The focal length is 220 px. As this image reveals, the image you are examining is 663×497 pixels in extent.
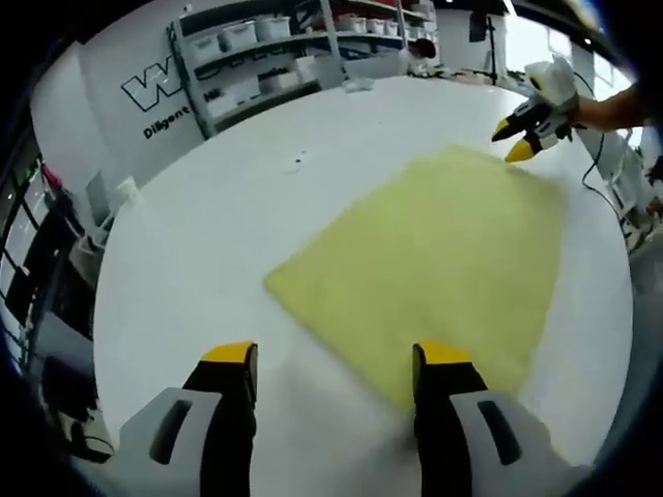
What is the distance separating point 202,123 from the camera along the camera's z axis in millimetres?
1700

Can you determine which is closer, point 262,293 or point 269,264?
point 262,293

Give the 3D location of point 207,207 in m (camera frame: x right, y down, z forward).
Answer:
(-0.208, -0.065, 0.311)

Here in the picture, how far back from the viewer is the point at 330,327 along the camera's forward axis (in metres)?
0.150

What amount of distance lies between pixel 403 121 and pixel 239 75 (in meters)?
2.402

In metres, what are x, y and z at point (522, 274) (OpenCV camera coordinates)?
(0.171, 0.025, 0.146)

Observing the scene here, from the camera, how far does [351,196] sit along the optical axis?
0.853ft

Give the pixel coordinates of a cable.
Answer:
(584, 178)

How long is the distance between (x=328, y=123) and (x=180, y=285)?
1.507 ft

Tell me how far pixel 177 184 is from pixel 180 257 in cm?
31.2

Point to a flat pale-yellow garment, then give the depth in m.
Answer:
[435, 259], 0.174 m

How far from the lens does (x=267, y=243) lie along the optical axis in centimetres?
23.0

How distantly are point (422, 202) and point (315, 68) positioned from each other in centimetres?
199.9

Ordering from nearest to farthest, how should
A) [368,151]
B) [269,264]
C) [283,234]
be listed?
[269,264]
[283,234]
[368,151]

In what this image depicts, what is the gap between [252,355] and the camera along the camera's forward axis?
3.58 inches

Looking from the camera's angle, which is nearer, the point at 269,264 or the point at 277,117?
the point at 269,264

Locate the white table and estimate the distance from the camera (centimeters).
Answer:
[207,238], 25.8 centimeters

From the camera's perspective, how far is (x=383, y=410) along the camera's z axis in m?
0.114

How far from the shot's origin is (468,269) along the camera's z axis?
16.1 centimetres

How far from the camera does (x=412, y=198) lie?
0.232 m
